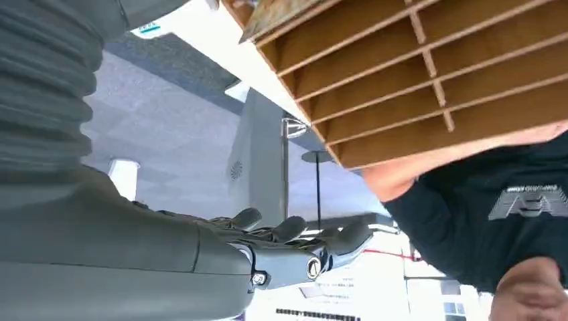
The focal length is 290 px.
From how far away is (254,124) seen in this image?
1.47 metres

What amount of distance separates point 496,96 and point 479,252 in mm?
622

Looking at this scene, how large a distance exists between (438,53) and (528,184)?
0.68 m

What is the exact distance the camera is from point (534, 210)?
67.0cm

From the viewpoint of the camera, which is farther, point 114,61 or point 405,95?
point 114,61

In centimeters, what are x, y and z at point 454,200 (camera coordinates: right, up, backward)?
(40.4, -9.2, -68.5)

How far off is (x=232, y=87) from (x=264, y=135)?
0.41m

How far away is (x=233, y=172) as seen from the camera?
1490 millimetres

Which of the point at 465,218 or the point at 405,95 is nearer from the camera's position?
the point at 405,95

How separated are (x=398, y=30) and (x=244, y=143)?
130.3 centimetres

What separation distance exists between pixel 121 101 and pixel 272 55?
205.2cm

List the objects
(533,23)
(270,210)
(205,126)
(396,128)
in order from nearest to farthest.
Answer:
(533,23) → (396,128) → (270,210) → (205,126)

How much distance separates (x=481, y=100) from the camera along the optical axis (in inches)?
7.58

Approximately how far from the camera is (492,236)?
662 mm

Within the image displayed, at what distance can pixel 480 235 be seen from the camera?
66.4cm

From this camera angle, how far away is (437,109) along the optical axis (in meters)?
0.21

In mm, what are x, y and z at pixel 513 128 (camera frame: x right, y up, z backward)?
(159, 24, -200)

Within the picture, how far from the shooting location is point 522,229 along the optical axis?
0.66 metres

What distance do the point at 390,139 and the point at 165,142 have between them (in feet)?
8.45

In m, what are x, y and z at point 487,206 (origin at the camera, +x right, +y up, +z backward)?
(0.472, -0.102, -0.669)

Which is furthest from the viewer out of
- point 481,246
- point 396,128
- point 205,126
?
point 205,126

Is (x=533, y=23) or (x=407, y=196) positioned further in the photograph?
(x=407, y=196)

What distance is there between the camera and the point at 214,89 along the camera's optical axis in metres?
1.79
